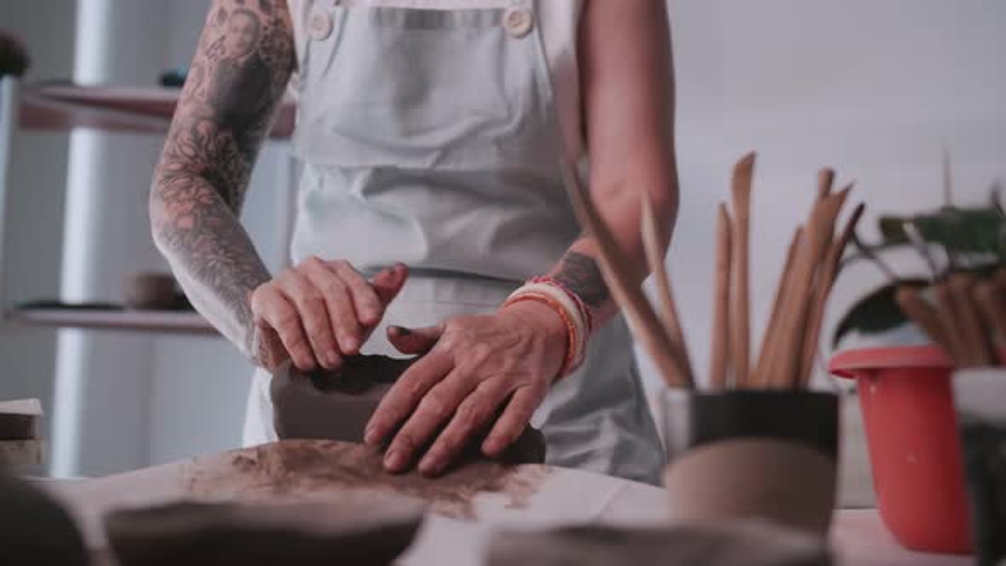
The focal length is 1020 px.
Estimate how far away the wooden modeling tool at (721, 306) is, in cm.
49.8
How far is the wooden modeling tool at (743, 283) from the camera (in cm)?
50.4
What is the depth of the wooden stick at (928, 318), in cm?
41.9
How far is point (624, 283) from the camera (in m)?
0.468
